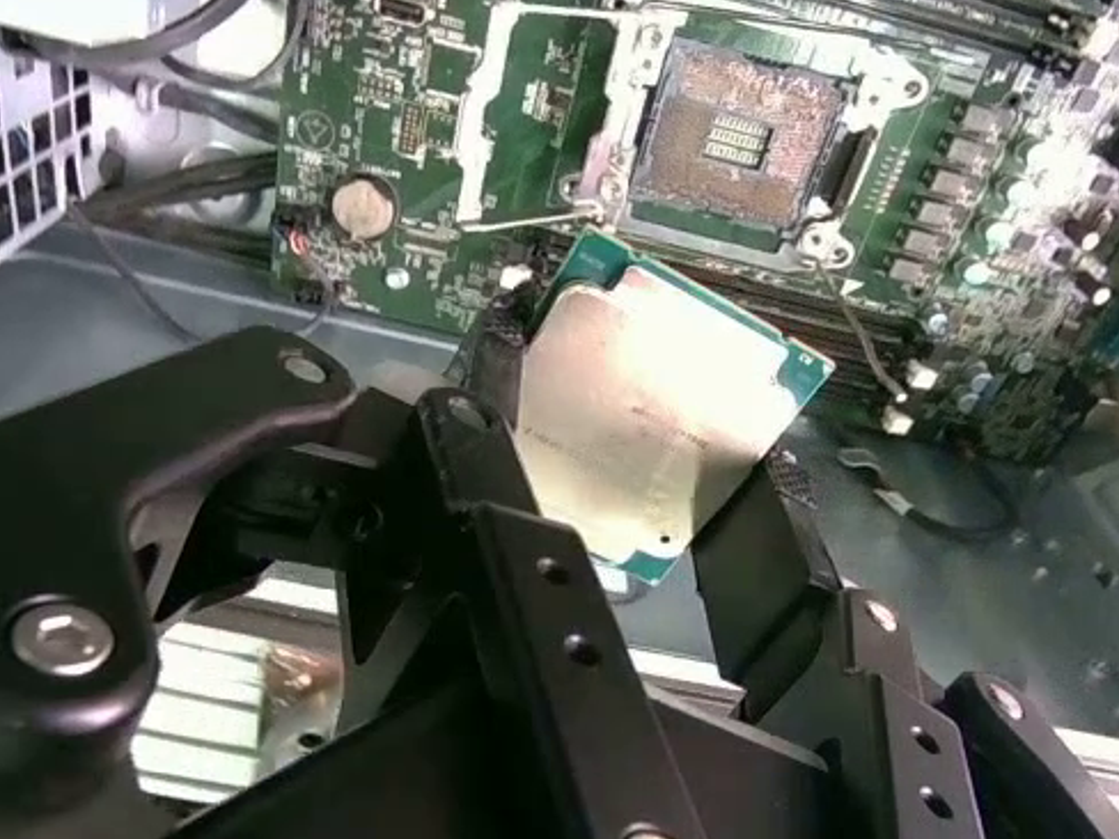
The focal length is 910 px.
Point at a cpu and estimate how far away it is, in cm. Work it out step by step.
Location: (650, 422)
Edges: (523, 350), (746, 478)
Span in pixels = sqrt((746 - 523)^2 + (478 - 350)^2) = 257 px
Physical span: about 4.3 cm
Depth = focal length * physical span / span in pixels = 910 * 4.3 / 257 = 15.2 cm
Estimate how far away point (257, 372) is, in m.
0.103
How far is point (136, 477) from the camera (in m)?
0.080
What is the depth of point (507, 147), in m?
0.293
